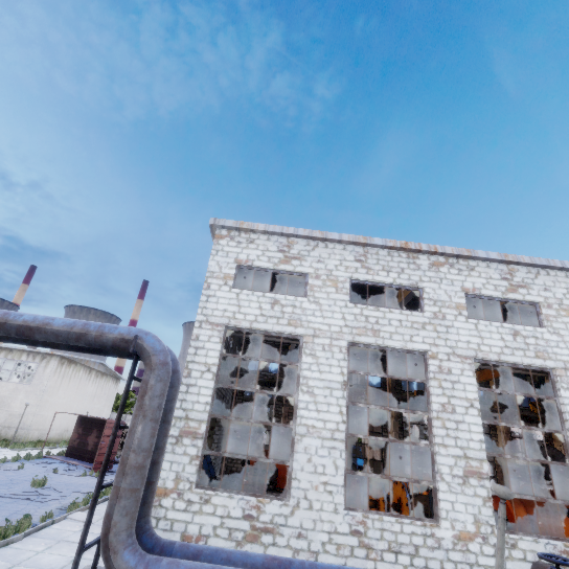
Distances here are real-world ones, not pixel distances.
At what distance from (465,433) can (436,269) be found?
19.7ft

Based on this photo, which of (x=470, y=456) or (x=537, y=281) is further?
(x=537, y=281)

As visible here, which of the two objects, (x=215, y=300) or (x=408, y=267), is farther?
(x=408, y=267)

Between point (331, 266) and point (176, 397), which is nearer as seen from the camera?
point (176, 397)

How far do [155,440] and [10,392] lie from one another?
32861 mm

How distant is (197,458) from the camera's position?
34.2 feet

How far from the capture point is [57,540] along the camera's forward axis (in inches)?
380

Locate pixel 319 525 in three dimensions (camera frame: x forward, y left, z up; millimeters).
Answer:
(10004, -996, -7033)

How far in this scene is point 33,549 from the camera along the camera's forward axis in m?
8.81

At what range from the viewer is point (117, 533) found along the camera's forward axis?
5.95 metres

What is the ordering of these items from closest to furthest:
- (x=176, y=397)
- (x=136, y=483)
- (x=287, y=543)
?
1. (x=136, y=483)
2. (x=176, y=397)
3. (x=287, y=543)

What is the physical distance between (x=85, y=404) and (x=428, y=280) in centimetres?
4002

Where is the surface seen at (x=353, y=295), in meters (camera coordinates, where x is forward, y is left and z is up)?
(19.77, -3.95, -0.64)

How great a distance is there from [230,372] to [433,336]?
1545cm

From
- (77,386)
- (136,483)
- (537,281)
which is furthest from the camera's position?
(77,386)

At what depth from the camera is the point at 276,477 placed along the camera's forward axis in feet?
70.0

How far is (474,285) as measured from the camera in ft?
44.7

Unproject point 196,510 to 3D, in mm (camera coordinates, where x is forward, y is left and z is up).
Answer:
(9880, 2617, -6651)

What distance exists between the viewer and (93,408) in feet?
131

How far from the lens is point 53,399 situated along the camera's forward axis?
1251 inches

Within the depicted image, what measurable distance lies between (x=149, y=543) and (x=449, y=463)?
8.96 metres

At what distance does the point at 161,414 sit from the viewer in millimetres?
7041

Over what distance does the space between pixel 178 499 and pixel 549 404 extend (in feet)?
107
